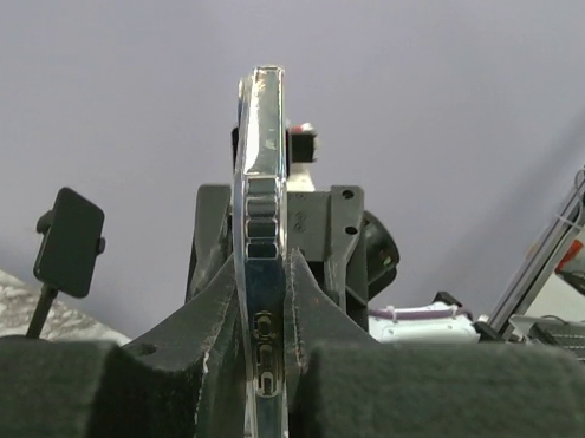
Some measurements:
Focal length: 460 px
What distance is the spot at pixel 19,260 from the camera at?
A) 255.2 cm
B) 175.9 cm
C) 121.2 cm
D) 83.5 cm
D)
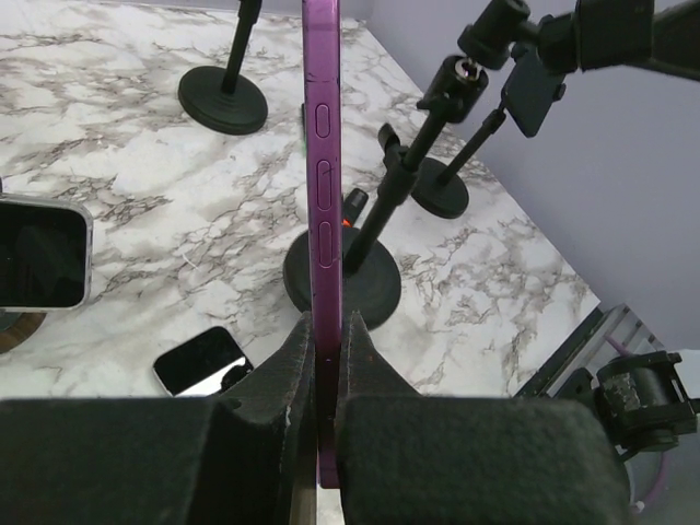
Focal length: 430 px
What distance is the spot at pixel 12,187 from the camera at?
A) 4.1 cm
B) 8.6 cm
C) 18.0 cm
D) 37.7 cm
D)
